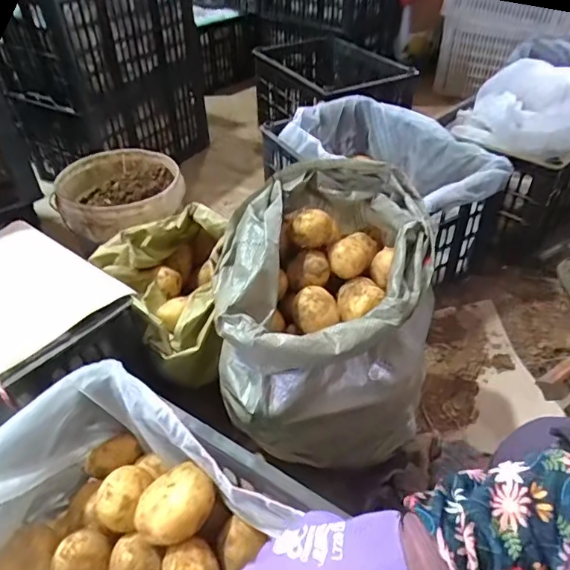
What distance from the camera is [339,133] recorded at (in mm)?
1323

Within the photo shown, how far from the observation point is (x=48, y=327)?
63.6 centimetres

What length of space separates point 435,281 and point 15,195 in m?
0.878

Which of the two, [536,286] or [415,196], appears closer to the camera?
[415,196]

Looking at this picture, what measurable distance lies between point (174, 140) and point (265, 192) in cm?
102.9

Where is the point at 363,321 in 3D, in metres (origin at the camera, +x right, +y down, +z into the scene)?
(0.088, 0.041, 0.521)

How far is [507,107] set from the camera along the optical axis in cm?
116.9

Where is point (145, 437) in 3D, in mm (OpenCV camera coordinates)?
(-173, 189, 576)

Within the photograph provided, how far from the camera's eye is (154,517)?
0.475 meters

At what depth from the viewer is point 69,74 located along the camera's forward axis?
1153mm

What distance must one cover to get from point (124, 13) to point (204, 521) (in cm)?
125.2

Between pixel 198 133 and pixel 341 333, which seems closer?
pixel 341 333

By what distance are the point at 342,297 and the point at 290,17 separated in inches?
71.54

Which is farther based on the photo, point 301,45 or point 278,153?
point 301,45

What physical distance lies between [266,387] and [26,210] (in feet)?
2.114

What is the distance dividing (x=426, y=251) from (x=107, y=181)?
798mm

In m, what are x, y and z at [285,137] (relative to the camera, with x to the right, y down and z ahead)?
(0.001, -0.345, 1.085)

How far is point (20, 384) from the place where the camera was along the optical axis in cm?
58.5

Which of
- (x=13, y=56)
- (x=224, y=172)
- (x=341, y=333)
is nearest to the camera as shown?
(x=341, y=333)

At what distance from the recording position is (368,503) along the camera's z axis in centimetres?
67.7

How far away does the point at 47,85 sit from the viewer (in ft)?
3.972

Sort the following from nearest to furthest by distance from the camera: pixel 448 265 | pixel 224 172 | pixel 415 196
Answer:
pixel 415 196
pixel 448 265
pixel 224 172

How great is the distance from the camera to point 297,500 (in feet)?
1.516
